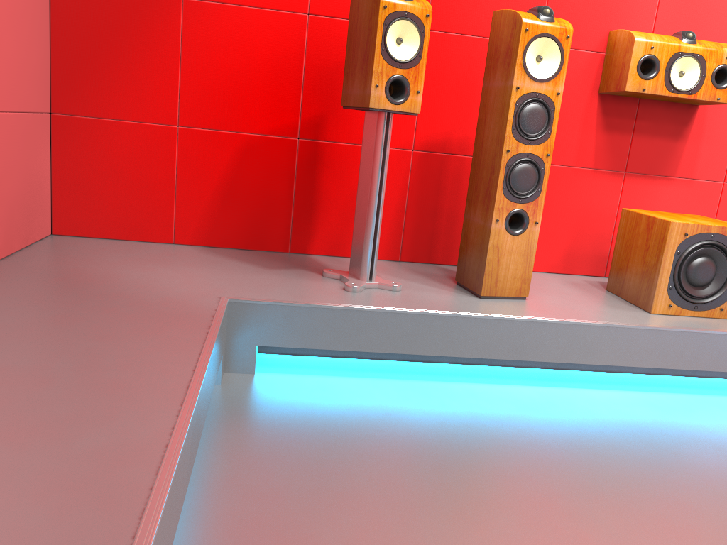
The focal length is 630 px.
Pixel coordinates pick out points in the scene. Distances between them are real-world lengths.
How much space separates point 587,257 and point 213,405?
6.35 feet

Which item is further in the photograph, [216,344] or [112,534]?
[216,344]

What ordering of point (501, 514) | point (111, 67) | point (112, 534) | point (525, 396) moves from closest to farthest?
point (112, 534) < point (501, 514) < point (525, 396) < point (111, 67)

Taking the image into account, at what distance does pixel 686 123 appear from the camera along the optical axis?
287 centimetres

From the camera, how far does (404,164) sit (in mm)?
2765

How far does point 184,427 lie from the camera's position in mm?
1167

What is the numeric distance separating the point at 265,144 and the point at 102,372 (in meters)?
1.52

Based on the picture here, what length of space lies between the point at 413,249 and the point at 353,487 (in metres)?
1.52

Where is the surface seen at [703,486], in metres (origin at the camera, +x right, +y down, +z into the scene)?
(0.90, 0.57, 1.66)

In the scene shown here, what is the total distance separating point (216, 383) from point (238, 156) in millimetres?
1102

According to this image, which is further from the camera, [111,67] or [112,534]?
[111,67]

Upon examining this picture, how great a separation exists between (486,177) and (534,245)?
12.3 inches

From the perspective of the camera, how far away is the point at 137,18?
98.4 inches

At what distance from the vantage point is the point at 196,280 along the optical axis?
2.19m

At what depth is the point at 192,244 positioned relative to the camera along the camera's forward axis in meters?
2.73

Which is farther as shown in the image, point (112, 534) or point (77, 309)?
point (77, 309)

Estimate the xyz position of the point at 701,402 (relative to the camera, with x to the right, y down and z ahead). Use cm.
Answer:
(121, 46, 224)

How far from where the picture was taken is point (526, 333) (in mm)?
2159

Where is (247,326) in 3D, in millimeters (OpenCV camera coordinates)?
(-375, 175, 2034)

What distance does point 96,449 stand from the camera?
107 centimetres

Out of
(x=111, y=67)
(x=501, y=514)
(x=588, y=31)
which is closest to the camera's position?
(x=501, y=514)

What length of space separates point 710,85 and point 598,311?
1.10 metres

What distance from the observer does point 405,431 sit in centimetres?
179
